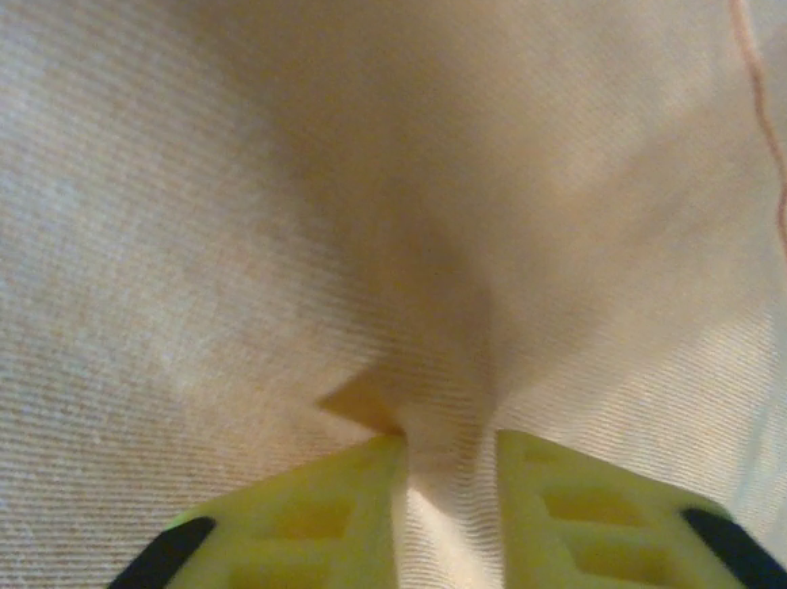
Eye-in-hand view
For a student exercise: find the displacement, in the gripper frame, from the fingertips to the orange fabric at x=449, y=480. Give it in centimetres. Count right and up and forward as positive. (0.0, -0.9, 0.3)
